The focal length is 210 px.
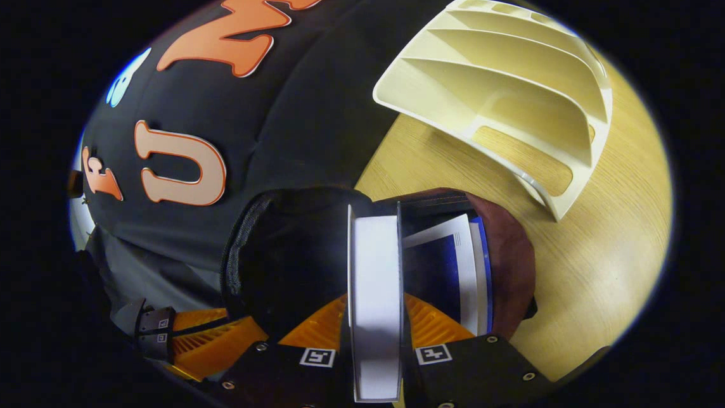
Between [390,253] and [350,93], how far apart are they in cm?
39.1

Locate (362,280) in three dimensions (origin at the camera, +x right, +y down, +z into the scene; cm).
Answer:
(0.0, 5.8, 12.6)

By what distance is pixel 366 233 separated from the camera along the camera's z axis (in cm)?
14.2

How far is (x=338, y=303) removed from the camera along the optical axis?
0.129 metres

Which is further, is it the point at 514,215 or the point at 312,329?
the point at 514,215

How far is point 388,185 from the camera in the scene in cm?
47.0

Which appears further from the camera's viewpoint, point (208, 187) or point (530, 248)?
point (208, 187)

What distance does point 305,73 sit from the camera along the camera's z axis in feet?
1.004

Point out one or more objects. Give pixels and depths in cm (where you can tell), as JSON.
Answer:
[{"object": "book", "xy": [375, 294], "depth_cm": 12.1}, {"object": "floppy schoolbag", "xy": [511, 262]}]

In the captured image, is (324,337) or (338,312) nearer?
(324,337)

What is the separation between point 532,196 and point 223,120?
1.797 feet

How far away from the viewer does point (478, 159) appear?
279mm

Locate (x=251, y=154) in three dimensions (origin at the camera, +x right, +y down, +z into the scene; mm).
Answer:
(-248, -126, 394)

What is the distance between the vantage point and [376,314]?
4.47 inches

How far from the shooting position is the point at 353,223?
0.480 feet

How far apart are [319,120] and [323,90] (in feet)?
0.252

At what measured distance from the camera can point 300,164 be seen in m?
0.448

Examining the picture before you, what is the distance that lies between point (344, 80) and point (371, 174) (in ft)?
0.932
